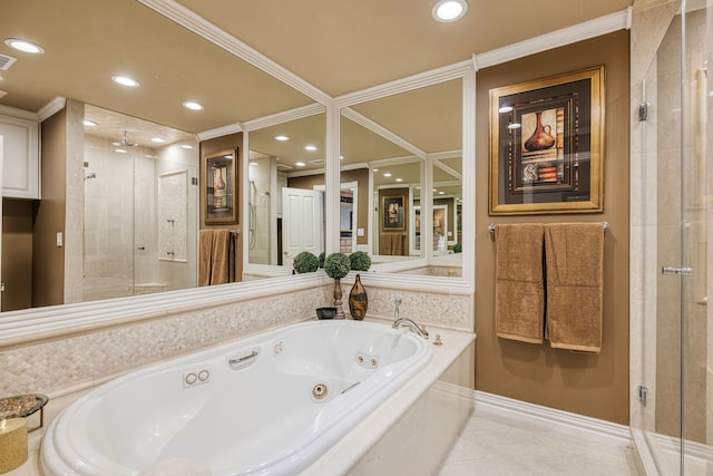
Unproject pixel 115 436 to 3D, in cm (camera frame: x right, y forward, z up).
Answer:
(-90, 122, -74)

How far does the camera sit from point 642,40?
175 cm

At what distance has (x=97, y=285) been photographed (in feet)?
4.75

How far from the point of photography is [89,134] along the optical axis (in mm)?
1429

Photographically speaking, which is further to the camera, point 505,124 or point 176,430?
point 505,124

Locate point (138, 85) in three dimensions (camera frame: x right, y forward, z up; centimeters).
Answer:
(-108, 163, 76)

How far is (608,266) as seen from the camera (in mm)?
1880

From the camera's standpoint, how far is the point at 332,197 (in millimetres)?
2914

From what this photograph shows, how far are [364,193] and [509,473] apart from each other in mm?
2169

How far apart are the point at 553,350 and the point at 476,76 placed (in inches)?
74.0

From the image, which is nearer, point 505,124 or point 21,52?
point 21,52

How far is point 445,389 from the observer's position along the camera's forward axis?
1696 mm

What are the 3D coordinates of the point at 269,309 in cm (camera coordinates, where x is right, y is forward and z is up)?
(-59, 221, -48)

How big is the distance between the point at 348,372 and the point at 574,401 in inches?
54.2

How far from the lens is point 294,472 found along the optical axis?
0.88m

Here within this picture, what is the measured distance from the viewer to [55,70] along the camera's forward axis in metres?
1.35

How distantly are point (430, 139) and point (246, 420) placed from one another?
2.25 metres

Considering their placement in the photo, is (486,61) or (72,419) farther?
(486,61)

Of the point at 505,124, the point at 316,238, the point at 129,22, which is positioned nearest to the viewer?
the point at 129,22

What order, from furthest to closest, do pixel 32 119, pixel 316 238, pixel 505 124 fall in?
1. pixel 316 238
2. pixel 505 124
3. pixel 32 119

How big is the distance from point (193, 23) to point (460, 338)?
7.98 ft

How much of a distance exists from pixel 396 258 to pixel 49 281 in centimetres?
215

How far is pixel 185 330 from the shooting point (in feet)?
5.61
